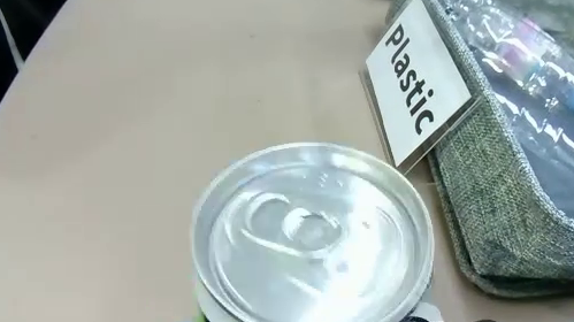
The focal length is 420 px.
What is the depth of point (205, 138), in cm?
27.8
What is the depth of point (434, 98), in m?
0.245
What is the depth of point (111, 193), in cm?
24.3
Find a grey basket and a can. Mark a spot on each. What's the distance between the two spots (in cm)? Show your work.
Grey basket: at (520, 248), depth ≈ 18.4 cm
Can: at (313, 244), depth ≈ 10.0 cm
Gap in the image plane ≈ 11.3 cm
Depth gap = 18.4 − 10.0 = 8.4 cm
Straight-line distance = √(gap in the image plane² + depth gap²) = √(11.3² + 8.4²) = 14.1 cm
